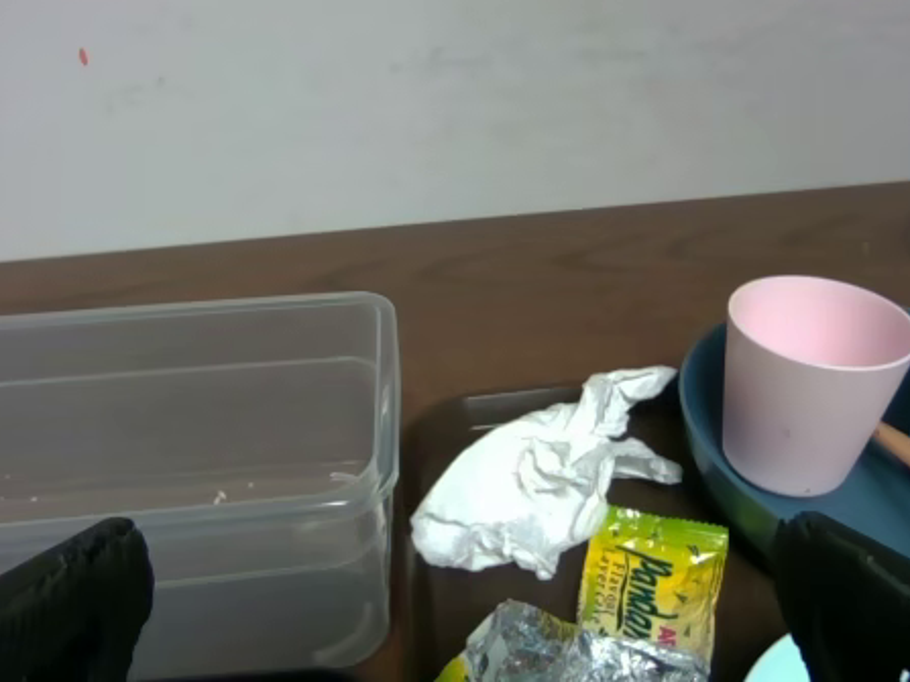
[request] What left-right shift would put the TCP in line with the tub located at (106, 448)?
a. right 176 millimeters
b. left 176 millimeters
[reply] b
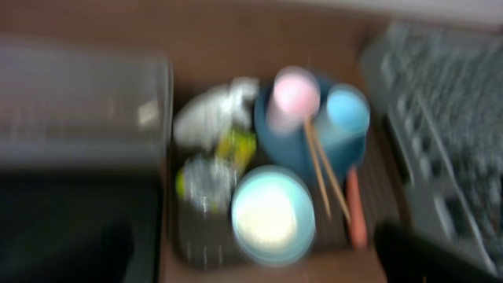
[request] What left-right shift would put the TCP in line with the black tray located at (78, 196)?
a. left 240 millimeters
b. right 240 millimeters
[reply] a
